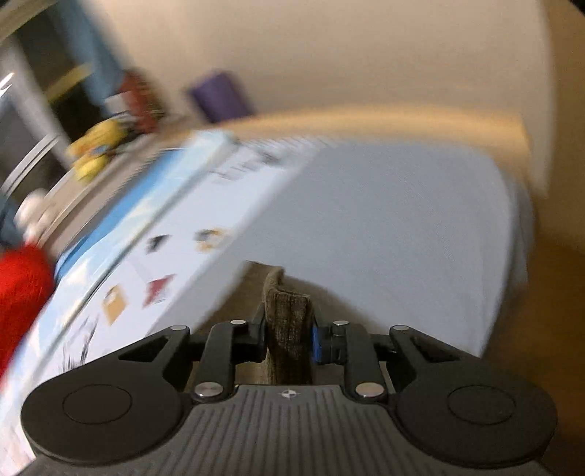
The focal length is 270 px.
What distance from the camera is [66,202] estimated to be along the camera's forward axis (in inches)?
42.01

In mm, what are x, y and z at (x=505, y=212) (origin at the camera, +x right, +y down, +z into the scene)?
(261, -43, 260)

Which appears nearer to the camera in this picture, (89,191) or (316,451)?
(316,451)

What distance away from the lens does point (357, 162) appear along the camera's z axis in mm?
444

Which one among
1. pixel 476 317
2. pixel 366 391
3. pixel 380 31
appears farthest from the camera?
pixel 380 31

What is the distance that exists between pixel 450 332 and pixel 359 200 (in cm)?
22.6

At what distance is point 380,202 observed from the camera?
356mm

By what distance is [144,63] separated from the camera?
100.6 cm

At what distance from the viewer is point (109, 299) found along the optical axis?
0.496m

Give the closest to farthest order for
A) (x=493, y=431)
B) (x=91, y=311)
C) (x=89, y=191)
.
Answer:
(x=493, y=431), (x=91, y=311), (x=89, y=191)

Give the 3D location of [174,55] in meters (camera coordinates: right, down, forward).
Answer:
(-0.640, -1.022, 1.078)

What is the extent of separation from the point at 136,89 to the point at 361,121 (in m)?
1.211

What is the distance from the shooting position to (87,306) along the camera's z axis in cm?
52.3

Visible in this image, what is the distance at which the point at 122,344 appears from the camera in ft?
1.247

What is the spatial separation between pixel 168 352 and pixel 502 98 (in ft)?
2.908

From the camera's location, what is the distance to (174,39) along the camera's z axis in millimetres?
1034

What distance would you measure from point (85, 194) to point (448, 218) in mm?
1473

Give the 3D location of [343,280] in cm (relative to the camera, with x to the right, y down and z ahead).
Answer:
(5.5, 3.6, 29.8)

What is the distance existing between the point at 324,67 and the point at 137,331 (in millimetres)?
977

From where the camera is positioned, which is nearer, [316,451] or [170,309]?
[316,451]

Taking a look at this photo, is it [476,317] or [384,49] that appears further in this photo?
[384,49]

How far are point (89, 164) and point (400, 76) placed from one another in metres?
1.437

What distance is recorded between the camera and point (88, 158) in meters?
1.075
